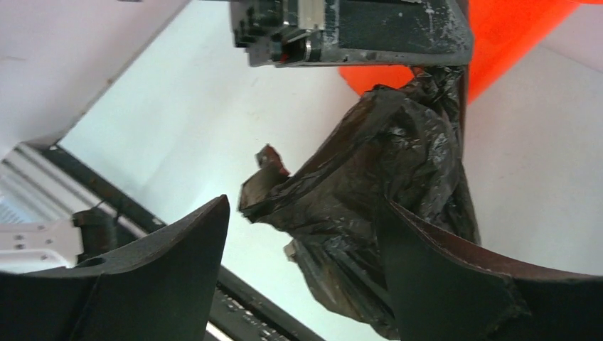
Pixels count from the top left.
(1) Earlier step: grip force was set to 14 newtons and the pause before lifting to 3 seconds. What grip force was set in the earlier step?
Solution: 14 newtons
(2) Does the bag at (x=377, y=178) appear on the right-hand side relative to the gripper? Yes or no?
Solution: Yes.
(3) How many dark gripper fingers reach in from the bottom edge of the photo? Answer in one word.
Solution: Two
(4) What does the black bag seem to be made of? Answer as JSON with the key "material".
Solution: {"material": "plastic"}
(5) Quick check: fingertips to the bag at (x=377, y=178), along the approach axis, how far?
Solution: Approximately 2 cm.
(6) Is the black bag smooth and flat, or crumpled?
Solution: The black bag is crumpled.
